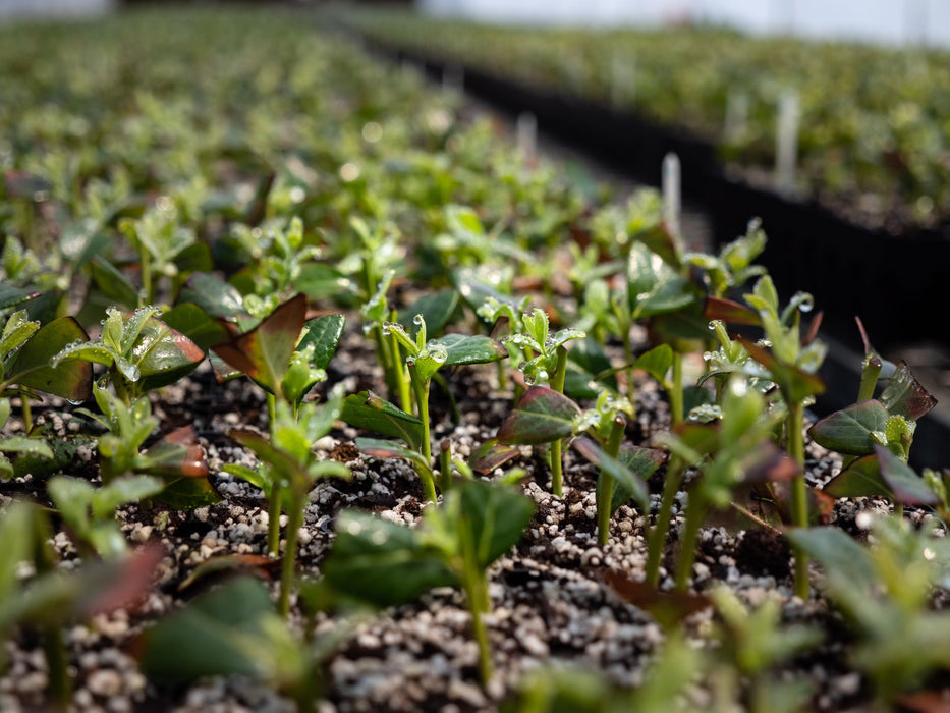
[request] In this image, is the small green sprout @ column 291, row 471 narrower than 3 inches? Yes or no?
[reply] yes
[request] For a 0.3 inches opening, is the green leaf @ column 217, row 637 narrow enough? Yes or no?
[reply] no
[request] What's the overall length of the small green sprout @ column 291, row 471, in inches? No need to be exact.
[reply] 2
